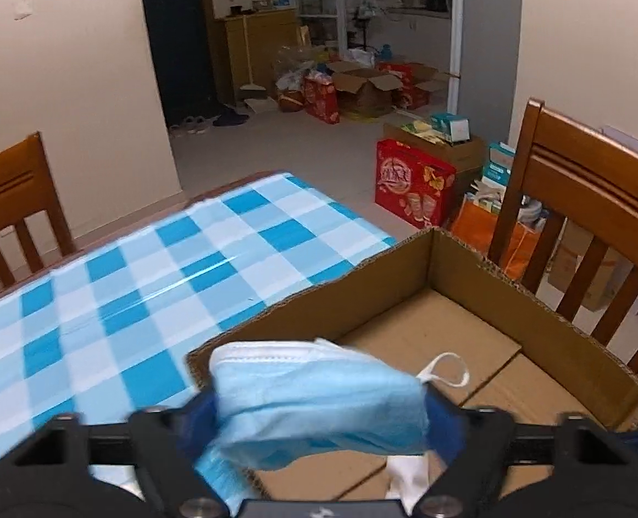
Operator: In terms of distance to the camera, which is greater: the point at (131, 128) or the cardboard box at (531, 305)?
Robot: The point at (131, 128).
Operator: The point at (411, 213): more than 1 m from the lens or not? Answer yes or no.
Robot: Yes.
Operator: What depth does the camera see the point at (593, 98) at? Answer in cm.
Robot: 123.8 cm.
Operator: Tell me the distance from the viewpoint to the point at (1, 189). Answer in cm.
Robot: 64.1 cm.
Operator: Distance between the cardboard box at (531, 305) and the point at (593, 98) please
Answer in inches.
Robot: 57.1 in.
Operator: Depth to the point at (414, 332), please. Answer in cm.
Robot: 36.3 cm.
